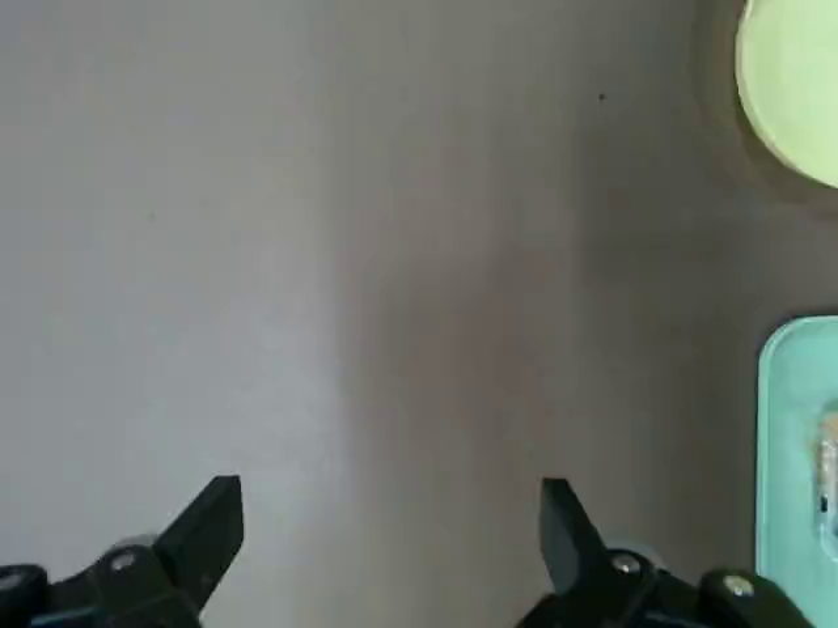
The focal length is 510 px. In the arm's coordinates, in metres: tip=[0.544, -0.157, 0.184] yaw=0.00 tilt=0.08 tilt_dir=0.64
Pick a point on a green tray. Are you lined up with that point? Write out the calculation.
Green tray: at (799, 360)
Going straight down, the gripper lands at: (395, 374)
Error right in the image ~ 0.282 m
Error up in the image ~ 0.006 m
Image right, in the arm's axes = (cos(yaw), sin(yaw)) = (cos(0.00), sin(0.00)) = (1.000, 0.000)
Image up, in the arm's axes = (-sin(yaw), cos(yaw)) = (0.000, 1.000)
Move = error right * image right + error up * image up = 0.282 * (1.000, 0.000) + 0.006 * (0.000, 1.000) = (0.282, 0.006) m
New position = tip + move = (0.544, -0.157) + (0.282, 0.006) = (0.826, -0.151) m
Distance to move = sqrt(0.282**2 + 0.006**2) = 0.282 m
Lined up (within 0.02 m)? 0.282 >= 0.02, so no
